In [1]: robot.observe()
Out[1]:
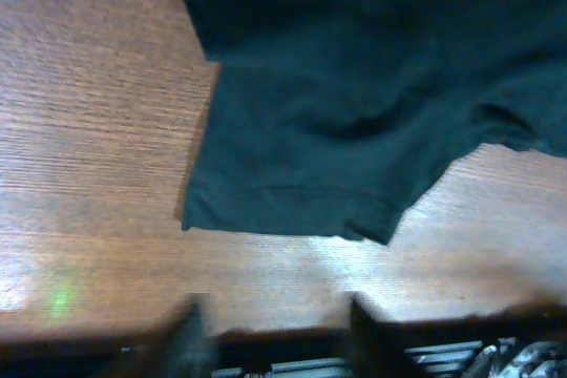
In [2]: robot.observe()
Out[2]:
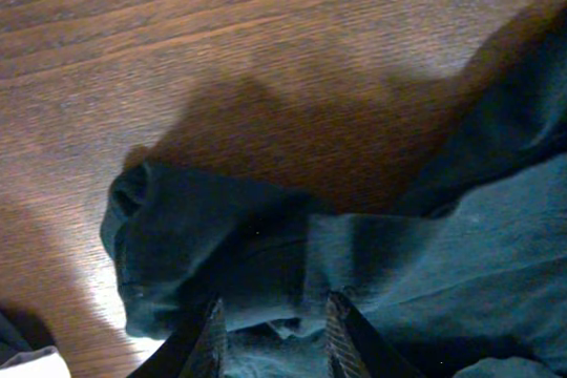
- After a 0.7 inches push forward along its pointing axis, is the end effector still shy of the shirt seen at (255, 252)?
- Yes.
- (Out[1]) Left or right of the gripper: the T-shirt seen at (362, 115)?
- Right.
